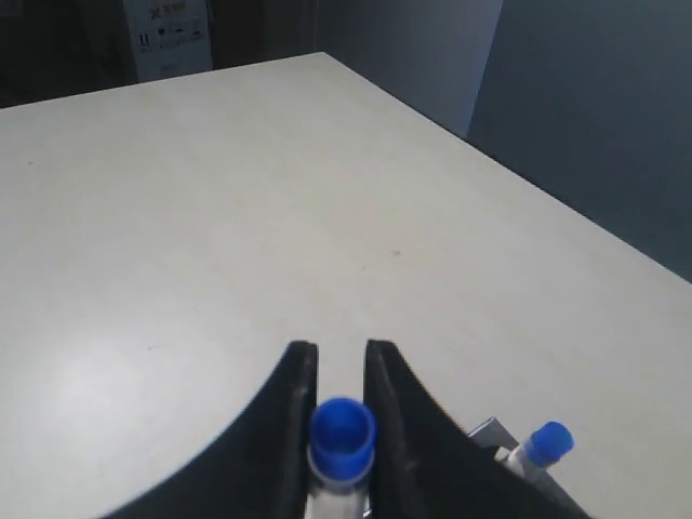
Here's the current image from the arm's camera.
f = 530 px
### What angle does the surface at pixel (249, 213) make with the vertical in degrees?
90 deg

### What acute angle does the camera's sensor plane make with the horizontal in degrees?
49 deg

